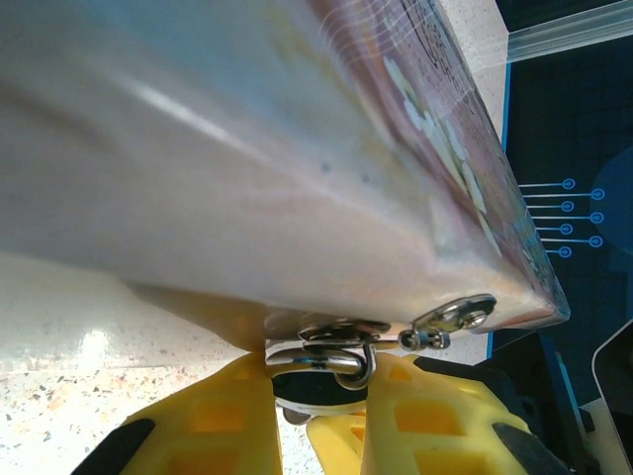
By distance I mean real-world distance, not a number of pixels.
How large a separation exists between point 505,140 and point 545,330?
1.081 feet

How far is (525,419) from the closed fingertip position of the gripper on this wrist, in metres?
0.088

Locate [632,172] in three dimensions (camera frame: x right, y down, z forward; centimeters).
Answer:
(47.2, -9.6, 56.9)

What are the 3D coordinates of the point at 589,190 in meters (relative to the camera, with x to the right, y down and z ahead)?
(0.430, -0.073, 0.598)

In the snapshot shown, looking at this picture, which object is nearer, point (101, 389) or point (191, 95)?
point (191, 95)

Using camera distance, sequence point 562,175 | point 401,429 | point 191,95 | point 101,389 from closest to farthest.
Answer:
point 191,95 < point 401,429 < point 101,389 < point 562,175

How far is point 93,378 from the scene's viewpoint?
0.150 m

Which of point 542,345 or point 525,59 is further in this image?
point 525,59

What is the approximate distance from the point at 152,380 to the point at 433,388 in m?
0.140

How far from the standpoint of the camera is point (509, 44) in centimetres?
67.5

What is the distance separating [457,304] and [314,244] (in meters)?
0.043

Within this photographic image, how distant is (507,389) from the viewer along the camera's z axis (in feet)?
0.455

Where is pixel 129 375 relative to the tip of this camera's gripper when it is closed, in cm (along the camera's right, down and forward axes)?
(-8.0, 2.4, 6.8)

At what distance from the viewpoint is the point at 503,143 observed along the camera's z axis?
2.207 feet

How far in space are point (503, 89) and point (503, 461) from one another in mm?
692

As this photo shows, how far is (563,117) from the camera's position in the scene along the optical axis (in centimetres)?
63.8

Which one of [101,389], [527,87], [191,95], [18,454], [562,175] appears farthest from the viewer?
[527,87]

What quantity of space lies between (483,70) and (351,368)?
0.573 meters

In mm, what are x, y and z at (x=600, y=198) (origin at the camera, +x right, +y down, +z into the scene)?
(440, -60, 589)

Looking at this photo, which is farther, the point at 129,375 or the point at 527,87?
the point at 527,87

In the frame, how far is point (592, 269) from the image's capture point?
0.582m

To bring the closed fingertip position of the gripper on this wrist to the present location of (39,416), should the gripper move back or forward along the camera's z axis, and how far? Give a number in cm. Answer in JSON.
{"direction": "forward", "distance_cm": 4.3}

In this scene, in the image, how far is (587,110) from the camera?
617 millimetres

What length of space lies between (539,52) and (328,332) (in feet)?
2.530

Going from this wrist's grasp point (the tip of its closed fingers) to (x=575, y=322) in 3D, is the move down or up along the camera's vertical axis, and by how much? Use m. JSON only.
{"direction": "down", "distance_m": 0.096}

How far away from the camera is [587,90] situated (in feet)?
2.036

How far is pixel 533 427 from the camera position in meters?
0.134
